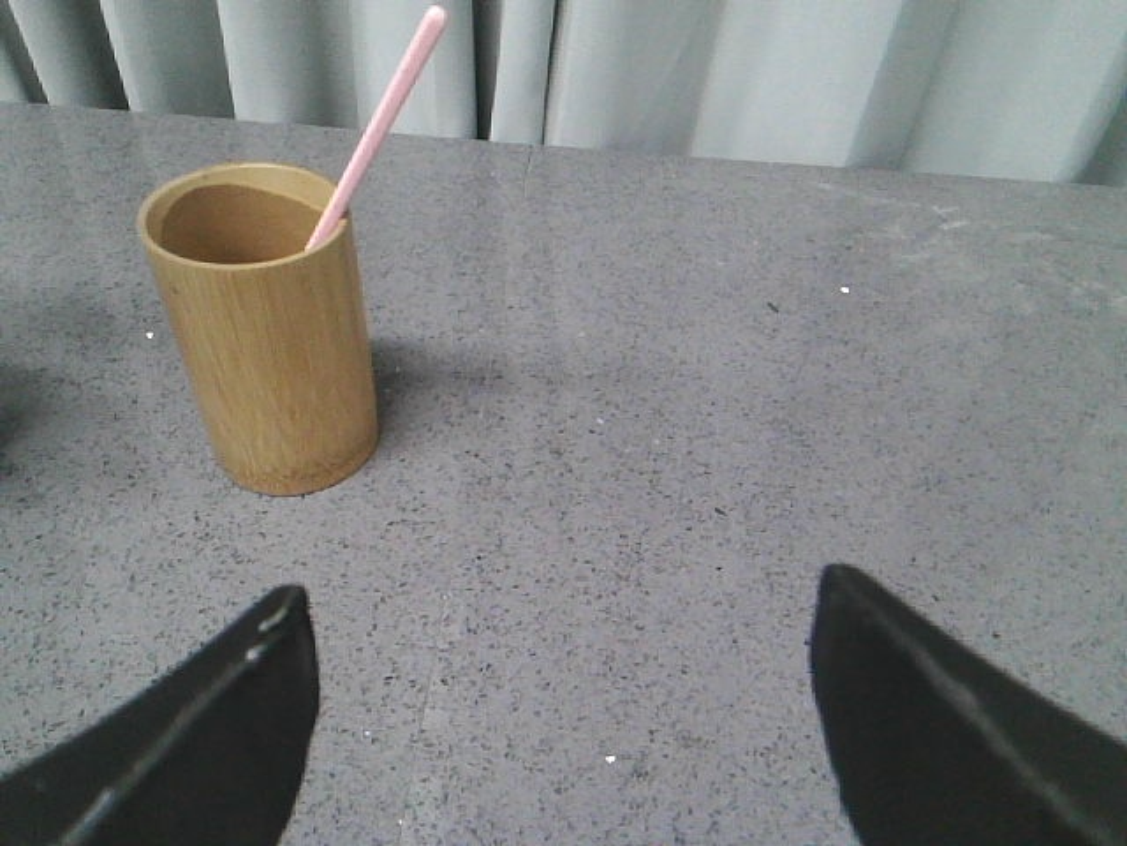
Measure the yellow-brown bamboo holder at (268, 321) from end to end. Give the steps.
Real size ≈ 14.8 cm
Endpoints: (223, 164), (330, 485)
Apparent size = √((330 − 223)² + (485 − 164)²) = 338 px
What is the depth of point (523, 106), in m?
0.66
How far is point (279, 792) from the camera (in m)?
0.10
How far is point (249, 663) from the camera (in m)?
0.09
